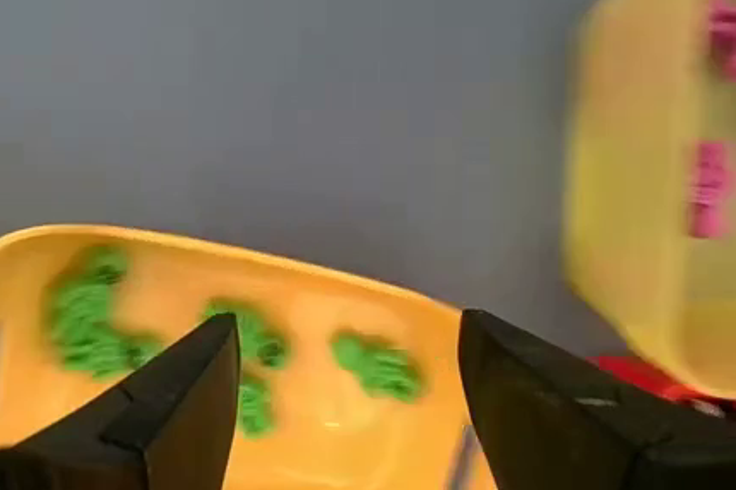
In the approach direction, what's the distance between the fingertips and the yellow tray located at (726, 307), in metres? Estimated 0.089 metres.
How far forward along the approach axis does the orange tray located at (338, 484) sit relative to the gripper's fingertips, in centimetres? The orange tray located at (338, 484) is 6.9 centimetres ahead.
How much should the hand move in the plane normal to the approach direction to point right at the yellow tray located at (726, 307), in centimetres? In gripper coordinates, pointing the fingers straight at the yellow tray located at (726, 307) calls for a shift of 14.9 centimetres right and 3.5 centimetres down.
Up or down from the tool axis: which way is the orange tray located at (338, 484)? In the gripper's own frame, pointing straight at the orange tray located at (338, 484) requires the gripper to move down.
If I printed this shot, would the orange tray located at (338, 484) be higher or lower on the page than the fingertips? In the shot, the orange tray located at (338, 484) appears lower than the fingertips.
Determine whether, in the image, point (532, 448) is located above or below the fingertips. In the image, point (532, 448) is below the fingertips.
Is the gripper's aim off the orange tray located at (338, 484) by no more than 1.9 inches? no
